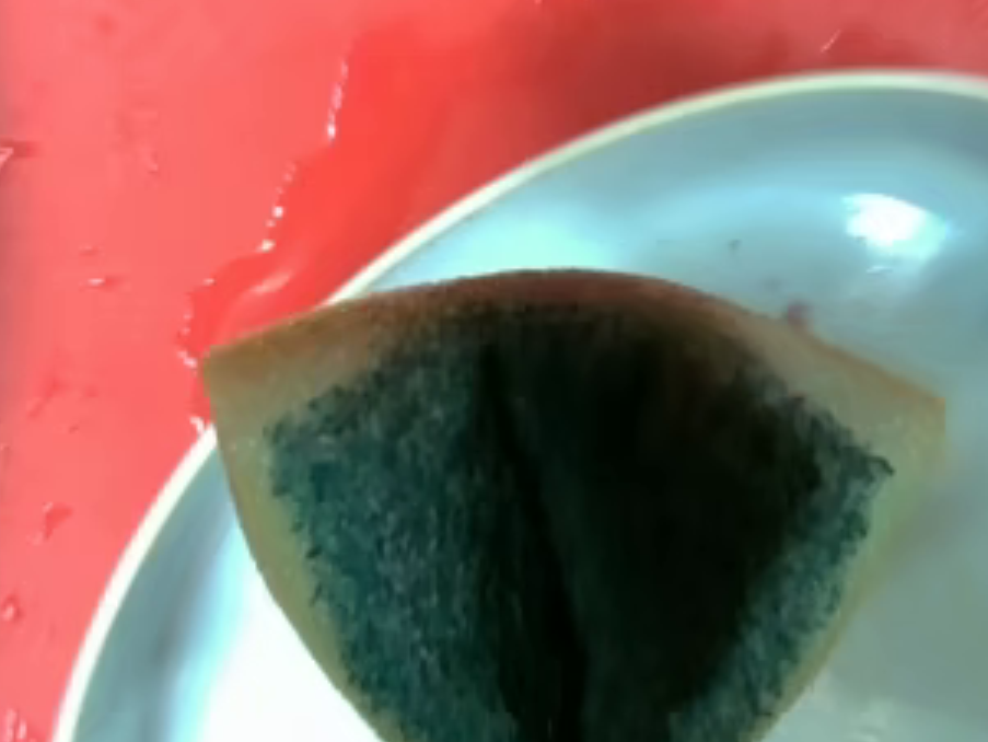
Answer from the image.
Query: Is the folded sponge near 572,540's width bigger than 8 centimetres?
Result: No
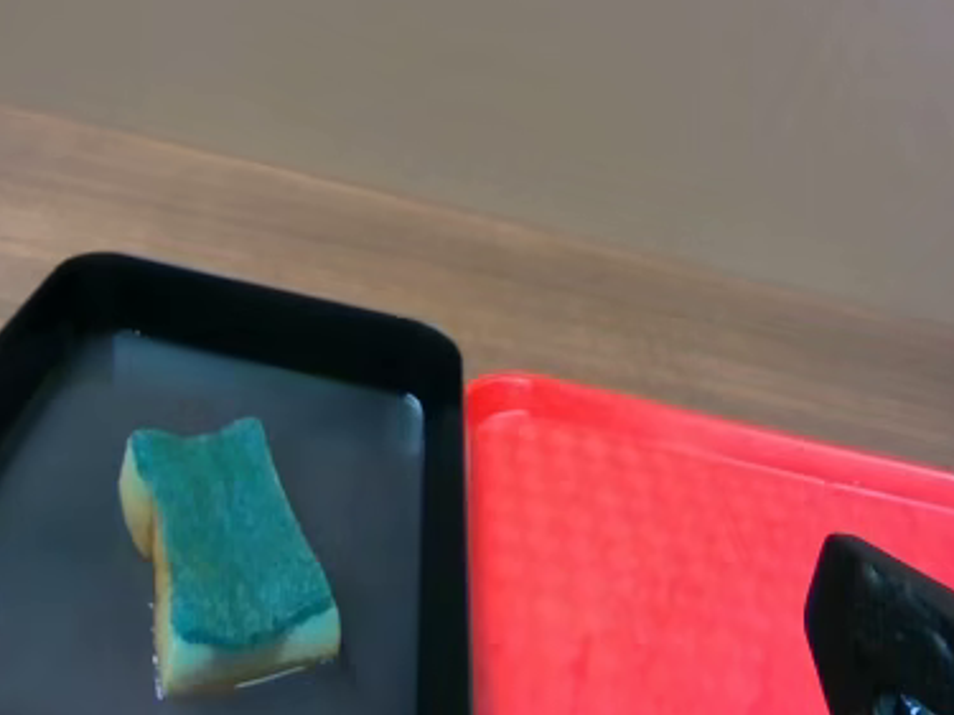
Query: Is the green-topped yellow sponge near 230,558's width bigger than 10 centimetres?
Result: No
